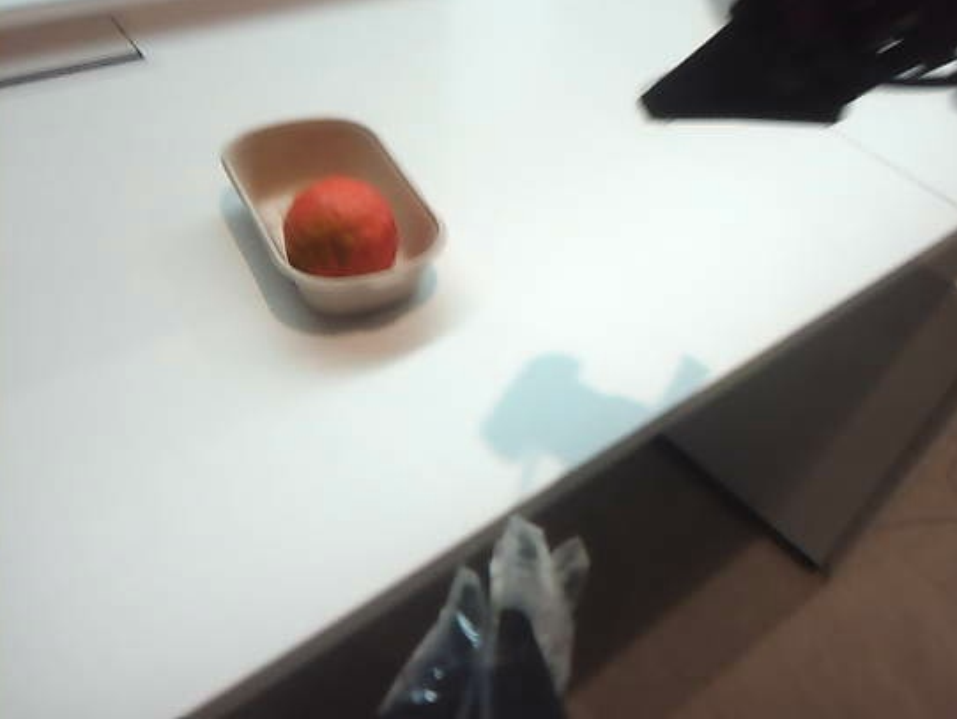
* **the orange near (340, 225) - width:** 7.0 cm
* **the orange near (340, 225) z-depth:** 50.0 cm
* **the lunchbox near (250, 162) camera depth:** 58.6 cm
